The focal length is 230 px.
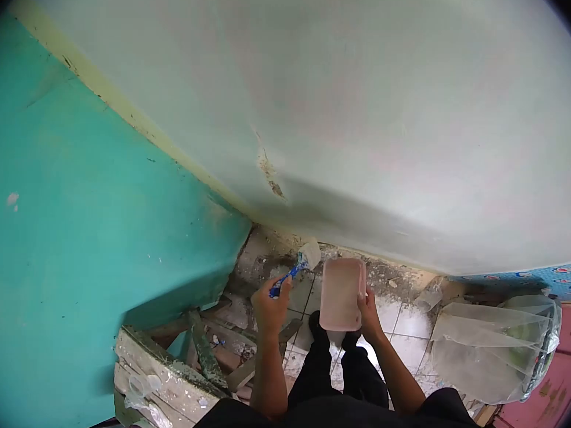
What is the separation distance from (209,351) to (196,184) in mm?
628

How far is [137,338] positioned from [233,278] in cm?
94.5

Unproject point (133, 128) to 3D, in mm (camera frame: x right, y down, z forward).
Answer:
(-400, -233, 468)

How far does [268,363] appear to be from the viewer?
39.8 centimetres

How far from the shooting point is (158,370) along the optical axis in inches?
18.38

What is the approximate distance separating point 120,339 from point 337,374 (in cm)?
126.8

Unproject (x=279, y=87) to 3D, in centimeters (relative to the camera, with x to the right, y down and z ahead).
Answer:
(-0.7, -17.3, 27.3)

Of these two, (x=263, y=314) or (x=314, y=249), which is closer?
(x=263, y=314)

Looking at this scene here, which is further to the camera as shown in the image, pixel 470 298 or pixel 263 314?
pixel 470 298

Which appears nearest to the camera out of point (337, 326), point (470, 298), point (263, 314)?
point (263, 314)

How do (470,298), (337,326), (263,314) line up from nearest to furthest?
(263,314), (337,326), (470,298)

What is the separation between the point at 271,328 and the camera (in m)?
0.42

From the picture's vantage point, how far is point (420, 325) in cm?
116.3

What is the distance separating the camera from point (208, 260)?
110.4cm

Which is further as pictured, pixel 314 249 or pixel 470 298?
pixel 470 298

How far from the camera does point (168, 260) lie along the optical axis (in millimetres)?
804

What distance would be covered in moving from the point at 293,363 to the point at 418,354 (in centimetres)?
85.8

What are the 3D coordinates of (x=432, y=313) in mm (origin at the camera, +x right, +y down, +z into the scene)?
(992, 646, 1167)

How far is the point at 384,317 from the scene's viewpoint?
1.22 meters

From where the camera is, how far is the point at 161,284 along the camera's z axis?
799mm

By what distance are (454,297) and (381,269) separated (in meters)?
0.63

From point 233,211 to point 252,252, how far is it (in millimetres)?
425

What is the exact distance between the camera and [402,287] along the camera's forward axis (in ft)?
4.14
